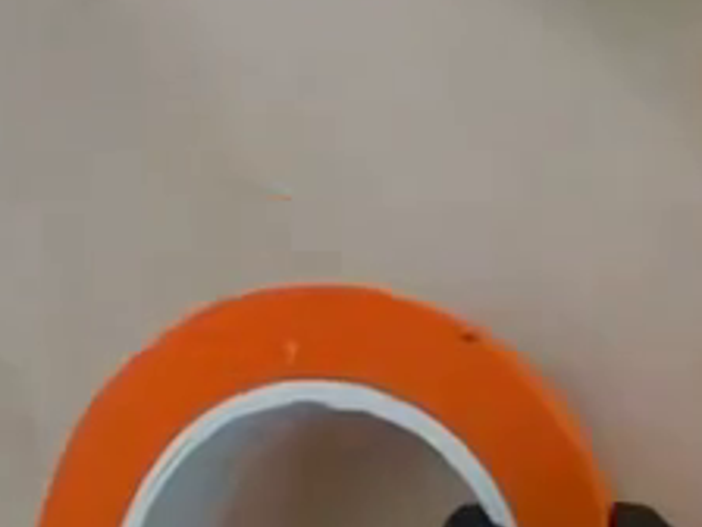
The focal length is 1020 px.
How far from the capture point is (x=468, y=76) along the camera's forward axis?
5.36 inches

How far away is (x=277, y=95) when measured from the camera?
0.482 ft

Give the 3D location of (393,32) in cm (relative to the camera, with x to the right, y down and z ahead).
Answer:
(0.6, -3.1, 14.2)

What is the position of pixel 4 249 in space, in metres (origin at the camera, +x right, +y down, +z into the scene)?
(-0.052, -0.002, 0.160)

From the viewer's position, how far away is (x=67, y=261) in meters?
0.154

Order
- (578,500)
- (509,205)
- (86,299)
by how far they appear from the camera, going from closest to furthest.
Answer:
1. (578,500)
2. (509,205)
3. (86,299)

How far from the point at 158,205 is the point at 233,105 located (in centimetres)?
1.8

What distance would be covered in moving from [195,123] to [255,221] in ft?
0.060

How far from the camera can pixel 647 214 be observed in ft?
0.401

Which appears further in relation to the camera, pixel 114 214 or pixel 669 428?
pixel 114 214

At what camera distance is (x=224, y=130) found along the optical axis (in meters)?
0.149

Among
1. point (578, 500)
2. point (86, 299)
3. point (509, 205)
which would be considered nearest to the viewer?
point (578, 500)

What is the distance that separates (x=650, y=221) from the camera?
12.2cm

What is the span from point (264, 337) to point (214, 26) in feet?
0.201

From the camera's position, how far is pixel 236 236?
14.4 cm

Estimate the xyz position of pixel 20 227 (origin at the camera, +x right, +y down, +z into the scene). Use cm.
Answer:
(-4.9, -0.5, 15.9)

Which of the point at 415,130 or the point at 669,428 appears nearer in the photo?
the point at 669,428

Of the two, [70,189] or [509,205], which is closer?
[509,205]

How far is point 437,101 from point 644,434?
2.03 inches

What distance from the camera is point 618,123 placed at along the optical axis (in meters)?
0.127

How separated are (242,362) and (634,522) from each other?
0.044 metres

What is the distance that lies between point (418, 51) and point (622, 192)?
0.114 feet

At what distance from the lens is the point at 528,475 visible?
0.099 meters
